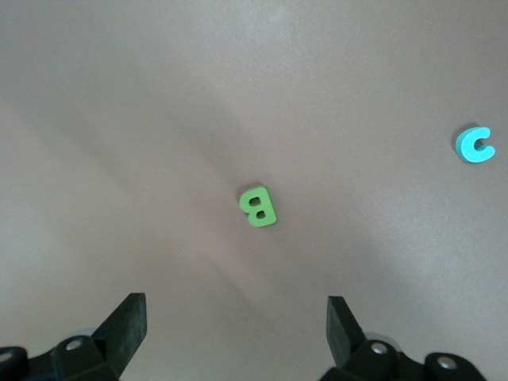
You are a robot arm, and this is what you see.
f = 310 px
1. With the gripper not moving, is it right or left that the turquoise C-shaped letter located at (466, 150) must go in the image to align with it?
Left
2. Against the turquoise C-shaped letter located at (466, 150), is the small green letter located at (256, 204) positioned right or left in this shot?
Left
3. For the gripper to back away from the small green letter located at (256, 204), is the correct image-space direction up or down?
Down
